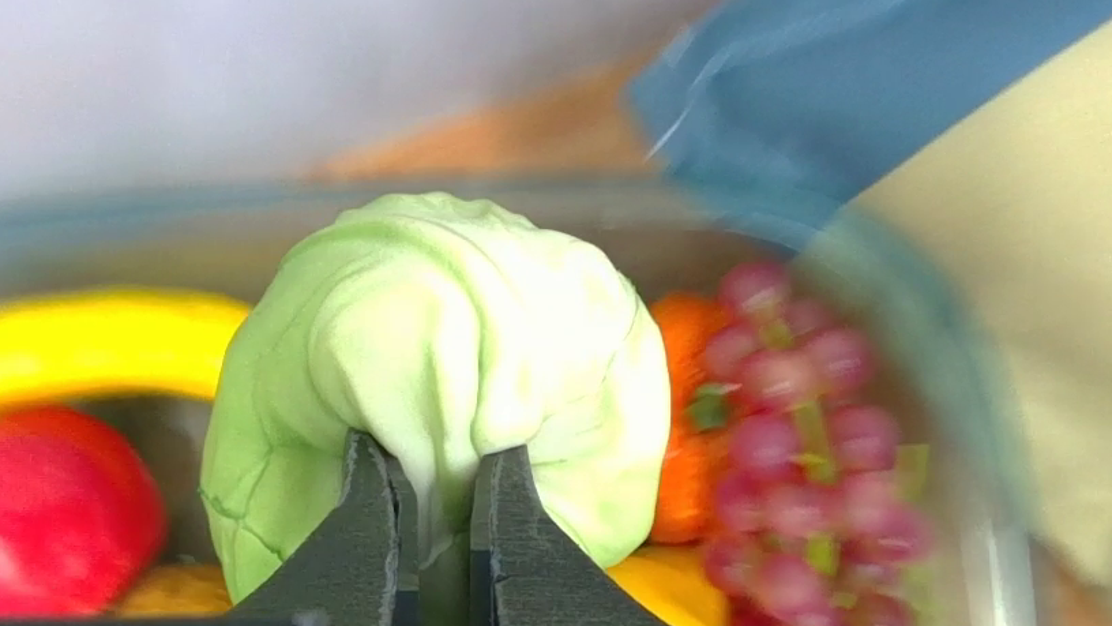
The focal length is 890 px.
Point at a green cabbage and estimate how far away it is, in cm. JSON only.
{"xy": [443, 349], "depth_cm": 12.0}
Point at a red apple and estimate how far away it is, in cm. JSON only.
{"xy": [27, 513], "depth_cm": 26.7}
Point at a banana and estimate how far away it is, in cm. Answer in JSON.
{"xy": [53, 353], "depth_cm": 28.0}
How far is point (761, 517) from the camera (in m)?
0.242
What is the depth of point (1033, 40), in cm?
21.9
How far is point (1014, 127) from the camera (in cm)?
22.1
